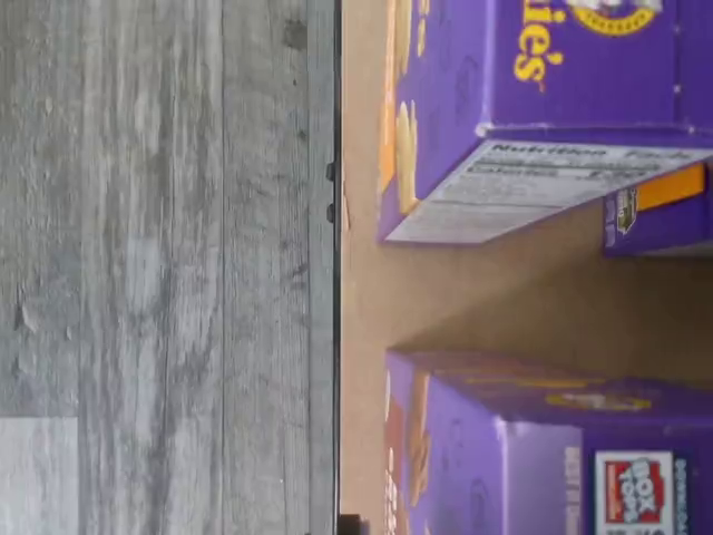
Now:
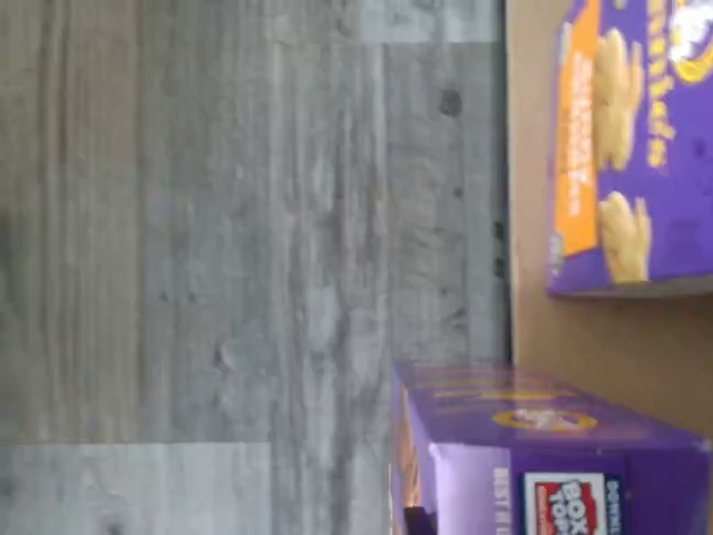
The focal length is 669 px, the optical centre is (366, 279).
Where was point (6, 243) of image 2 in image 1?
out of view
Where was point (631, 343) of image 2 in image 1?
[467, 299]
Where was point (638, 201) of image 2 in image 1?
[412, 108]
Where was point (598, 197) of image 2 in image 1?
[395, 115]
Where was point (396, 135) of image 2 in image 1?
[232, 68]
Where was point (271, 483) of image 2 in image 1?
[79, 461]
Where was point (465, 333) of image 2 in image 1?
[306, 292]
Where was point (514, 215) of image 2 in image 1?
[343, 154]
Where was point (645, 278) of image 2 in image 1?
[414, 195]
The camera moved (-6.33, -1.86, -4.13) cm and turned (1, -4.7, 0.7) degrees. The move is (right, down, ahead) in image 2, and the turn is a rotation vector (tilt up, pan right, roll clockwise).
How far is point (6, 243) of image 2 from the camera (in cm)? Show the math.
Match in image 1: out of view, so can't triangulate
Depth by eye ~ 42.0 cm
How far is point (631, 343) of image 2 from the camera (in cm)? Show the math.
Match in image 1: (467, 299)
Lens distortion: small
Corrected for the turn = (467, 299) rotated by (-1, 4.7, -0.7) degrees = (524, 310)
Disparity in x = 524 - 631 = -107 px
Pixels from centre = 524 - 366 = 158 px
Depth = (focal length * move right - pixels from centre * move ahead) / disparity = (669 * (-6.33) - 158 * (-4.13)) / (-107) = (-4234.77 - (-652.54)) / (-107) = -3582.23 / (-107) = 33.5 cm
